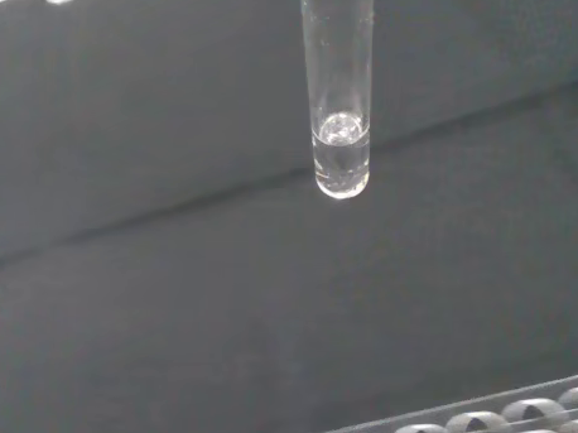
depth excess of the spot at pixel (377,49) over the spot at pixel (309,321) (cm) = 12.8
depth excess of the spot at pixel (1,211) over the spot at pixel (574,197) (cm) = 12.4
depth excess of the spot at pixel (405,65) over the spot at pixel (409,256) (cm) = 10.1
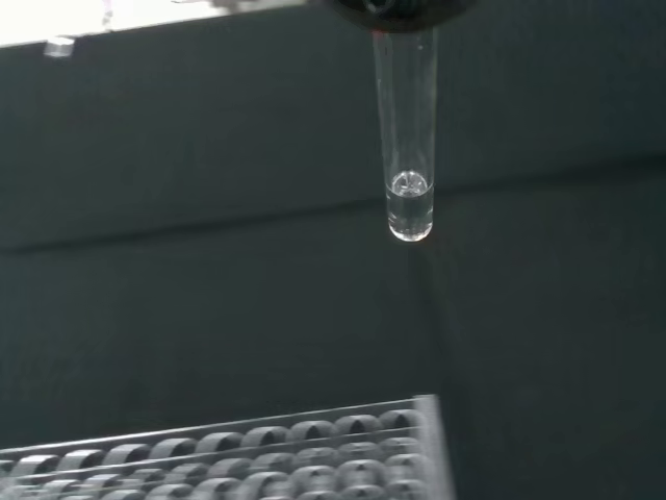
depth excess of the spot at pixel (613,247) over the spot at pixel (596,369) (cm) = 6.7
depth excess of the spot at pixel (516,242) over the rack near (238,452) (cm) = 14.9
